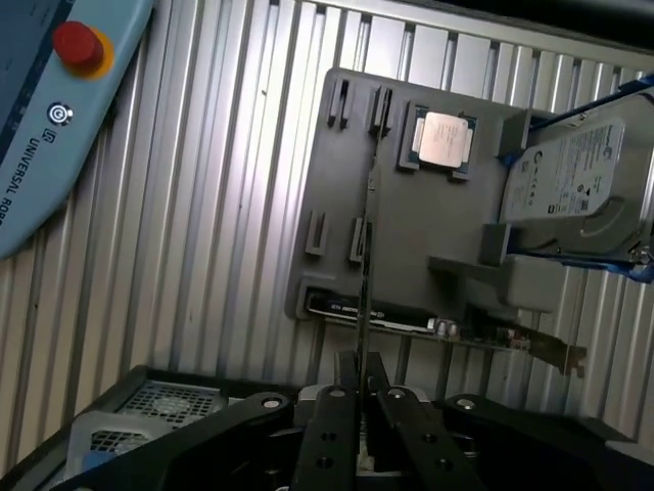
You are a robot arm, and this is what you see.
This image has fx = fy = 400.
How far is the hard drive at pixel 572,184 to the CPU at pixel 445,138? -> 4.2 inches
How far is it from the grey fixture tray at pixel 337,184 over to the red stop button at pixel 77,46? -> 8.3 inches
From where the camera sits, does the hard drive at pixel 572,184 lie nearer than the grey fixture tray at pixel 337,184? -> yep
